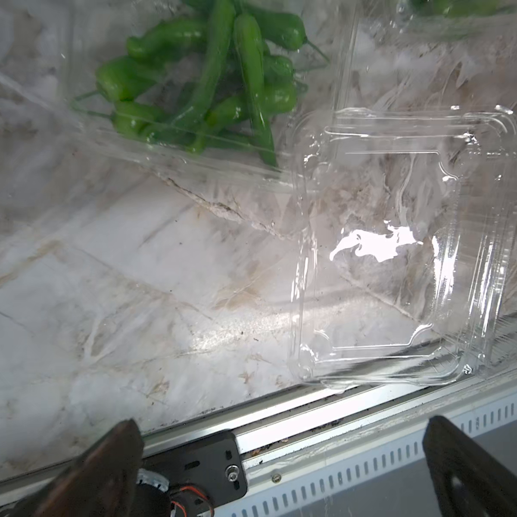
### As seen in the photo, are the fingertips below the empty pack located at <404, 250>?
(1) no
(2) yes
2

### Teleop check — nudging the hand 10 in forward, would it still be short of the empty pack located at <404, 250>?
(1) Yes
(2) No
2

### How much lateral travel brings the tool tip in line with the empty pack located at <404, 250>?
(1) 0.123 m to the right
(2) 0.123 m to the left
1

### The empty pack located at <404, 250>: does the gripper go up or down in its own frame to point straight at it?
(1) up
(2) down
2

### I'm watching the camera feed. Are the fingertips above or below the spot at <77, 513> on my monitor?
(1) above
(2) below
1

